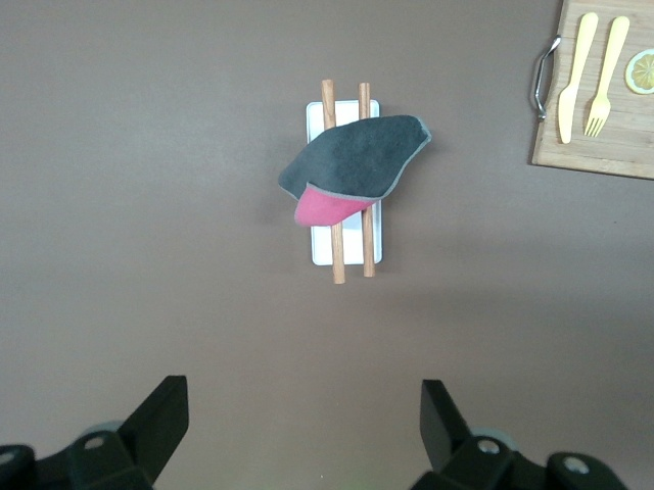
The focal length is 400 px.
<question>Report the depth value at the spot at (58, 464). Report lengths in inches.</question>
<answer>4.1 inches.</answer>
<question>Report the depth value at the spot at (341, 452). Report lengths in inches.</question>
<answer>26.1 inches.</answer>
<question>Report the depth value at the spot at (326, 413). Report lengths in inches.</question>
<answer>25.7 inches.</answer>
<question>Report the depth value at the spot at (508, 242). Report lengths in inches.</question>
<answer>23.8 inches.</answer>
